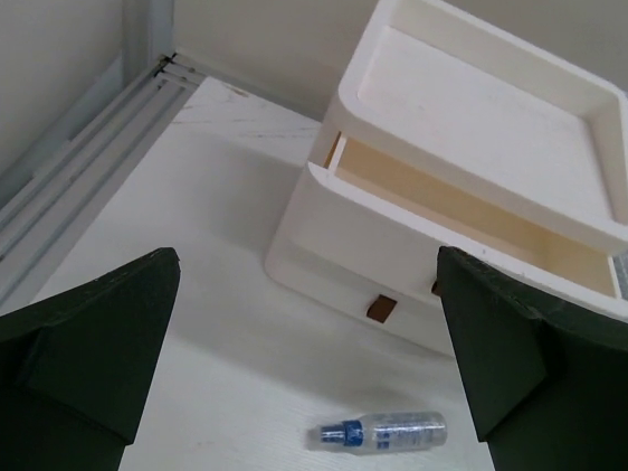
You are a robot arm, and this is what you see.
1. Would you say the bottle at (377, 432) is left or right of the gripper?
[A] left
[B] right
[B] right
2. Does the TCP fall short of the bottle at (377, 432) after 30 millimetres along its heading?
[A] No
[B] Yes
[A] No
